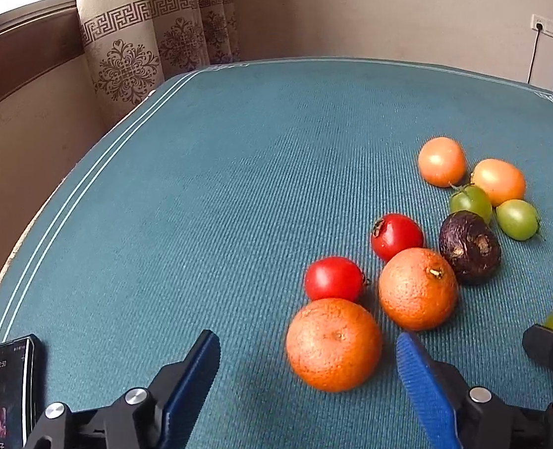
Behind the surface at 269,366, at a greater camera distance, sits the surface at 245,311, by 0.022 m.
Behind the surface at 292,339, at a greater camera distance, sits the surface at 324,267, by 0.024 m.
Behind the surface at 48,251, at a greater camera distance, sits the surface at 271,91, by 0.153 m.
The actual distance between the surface at 141,185 and the surface at 324,267 is close to 0.185 m.
Measured in 3D, the distance from the surface at 48,251 to the surface at 292,339 is 0.224 m.
The distance from the camera to the surface at 141,185 is 0.247 m.
